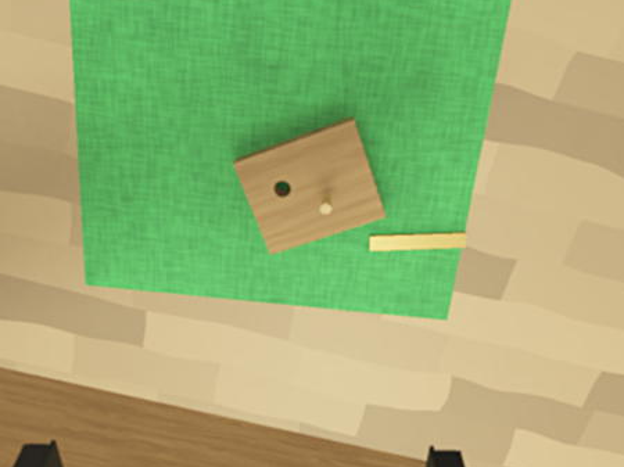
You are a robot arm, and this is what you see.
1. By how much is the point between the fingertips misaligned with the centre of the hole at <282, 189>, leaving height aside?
2.1 centimeters.
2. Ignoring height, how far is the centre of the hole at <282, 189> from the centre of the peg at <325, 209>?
2.9 centimeters.
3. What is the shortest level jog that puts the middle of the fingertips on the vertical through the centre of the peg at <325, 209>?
2.8 centimeters.
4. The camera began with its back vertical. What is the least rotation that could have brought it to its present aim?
70°.
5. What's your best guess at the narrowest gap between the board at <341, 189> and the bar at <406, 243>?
1.4 centimeters.
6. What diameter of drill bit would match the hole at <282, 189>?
1.1 centimeters.
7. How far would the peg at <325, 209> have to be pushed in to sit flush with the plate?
2.6 centimeters.
